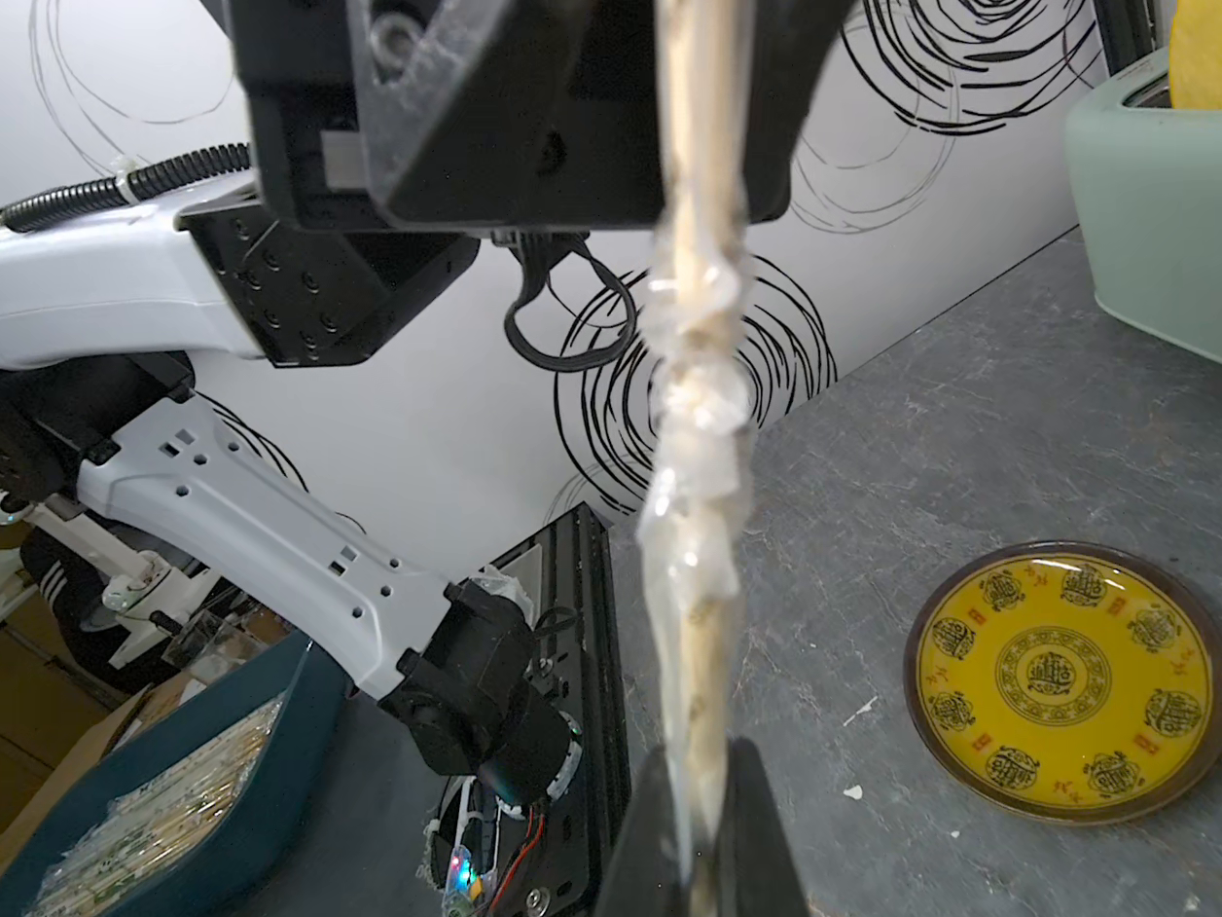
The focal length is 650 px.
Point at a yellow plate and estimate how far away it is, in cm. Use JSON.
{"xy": [1069, 694], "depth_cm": 33.3}
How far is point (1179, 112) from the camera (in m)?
0.379
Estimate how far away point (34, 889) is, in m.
0.644
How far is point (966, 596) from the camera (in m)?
0.399
